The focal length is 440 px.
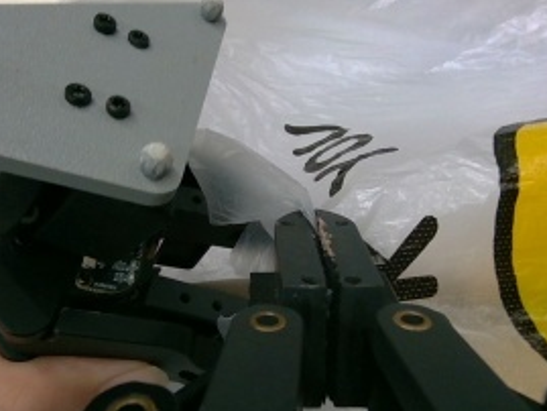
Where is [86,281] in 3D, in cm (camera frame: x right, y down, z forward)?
(-4.0, 1.6, 9.3)

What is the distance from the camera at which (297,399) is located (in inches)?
2.62

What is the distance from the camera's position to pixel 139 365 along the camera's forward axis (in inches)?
4.03

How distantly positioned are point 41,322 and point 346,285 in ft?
0.20

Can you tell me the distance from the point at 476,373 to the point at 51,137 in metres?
0.07

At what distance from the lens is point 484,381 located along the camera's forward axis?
2.72 inches

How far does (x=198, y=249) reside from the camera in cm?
17.8

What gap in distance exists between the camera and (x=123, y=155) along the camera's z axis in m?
0.07

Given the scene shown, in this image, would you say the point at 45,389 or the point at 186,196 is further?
the point at 186,196

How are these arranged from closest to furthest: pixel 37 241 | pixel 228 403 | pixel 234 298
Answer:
1. pixel 228 403
2. pixel 37 241
3. pixel 234 298

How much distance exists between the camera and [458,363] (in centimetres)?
7.3

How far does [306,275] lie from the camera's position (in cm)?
9.9

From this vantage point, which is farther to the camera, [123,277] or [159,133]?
[123,277]

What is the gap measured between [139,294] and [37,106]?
55mm

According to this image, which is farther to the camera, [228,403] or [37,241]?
[37,241]

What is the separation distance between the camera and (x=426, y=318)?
0.280ft

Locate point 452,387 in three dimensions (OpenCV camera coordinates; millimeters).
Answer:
(27, 28, 68)

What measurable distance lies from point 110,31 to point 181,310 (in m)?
0.07

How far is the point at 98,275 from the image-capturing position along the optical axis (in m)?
0.10

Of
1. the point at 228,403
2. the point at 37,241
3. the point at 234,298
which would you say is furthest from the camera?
the point at 234,298

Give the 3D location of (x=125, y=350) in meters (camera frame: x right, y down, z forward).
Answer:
(-0.032, 0.032, 0.096)

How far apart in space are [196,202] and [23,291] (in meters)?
0.08

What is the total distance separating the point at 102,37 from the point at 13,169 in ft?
0.10
